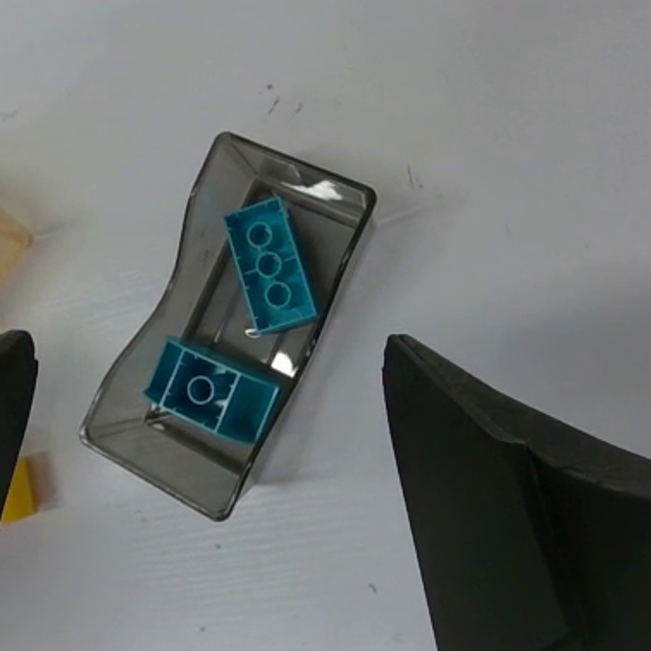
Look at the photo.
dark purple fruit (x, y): Not in this picture
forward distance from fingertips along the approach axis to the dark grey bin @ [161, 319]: 11.4cm
